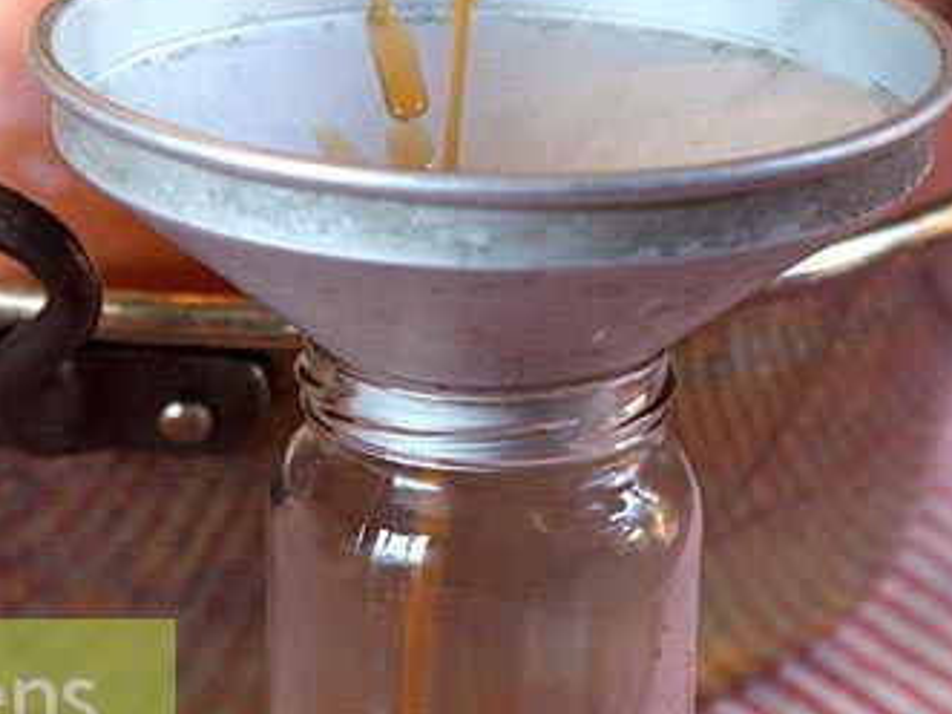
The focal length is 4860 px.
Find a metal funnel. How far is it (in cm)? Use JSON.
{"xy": [559, 145], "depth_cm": 84.4}
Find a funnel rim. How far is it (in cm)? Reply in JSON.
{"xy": [496, 185], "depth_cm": 72.8}
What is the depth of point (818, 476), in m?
0.920
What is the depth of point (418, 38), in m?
0.857
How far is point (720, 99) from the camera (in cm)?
83.0
